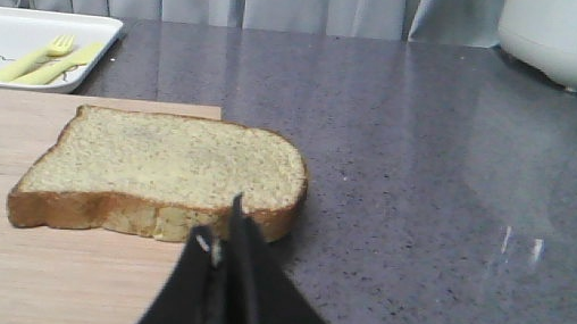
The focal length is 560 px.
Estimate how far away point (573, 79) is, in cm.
56.9
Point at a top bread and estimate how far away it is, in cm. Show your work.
Pixel: (145, 174)
Opposite edges: (34, 164), (304, 190)
Apparent size = √((304 − 34)² + (190 − 164)²) = 271 px
Real size ≈ 13.9 cm
Distance = focal length × real size ÷ apparent size = 560 × 13.9 ÷ 271 = 28.7 cm
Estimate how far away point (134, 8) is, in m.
0.77
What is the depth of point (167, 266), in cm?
24.9
